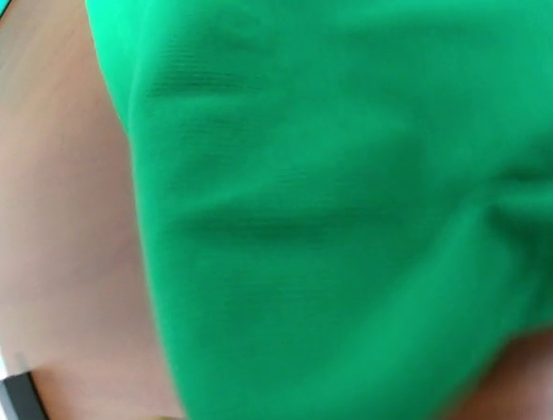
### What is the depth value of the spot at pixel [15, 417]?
9.2 inches

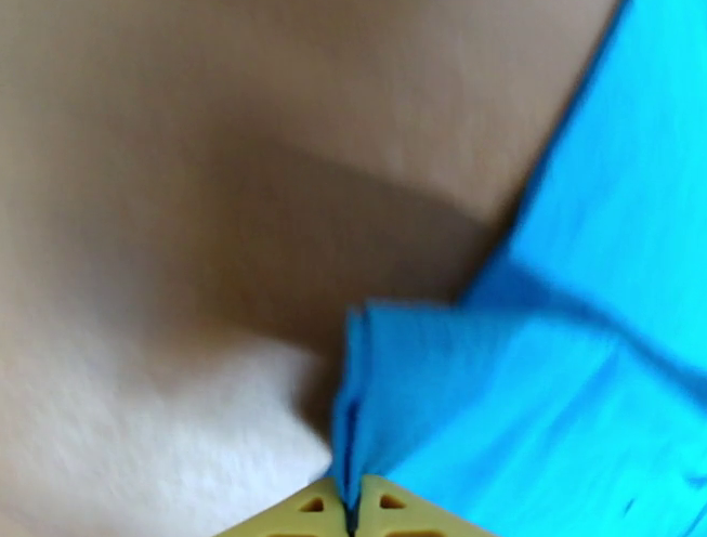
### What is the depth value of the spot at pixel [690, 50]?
6.2 inches

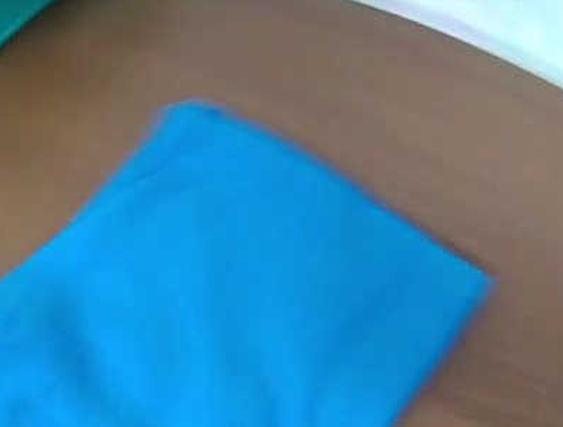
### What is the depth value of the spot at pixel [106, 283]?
13.3 inches

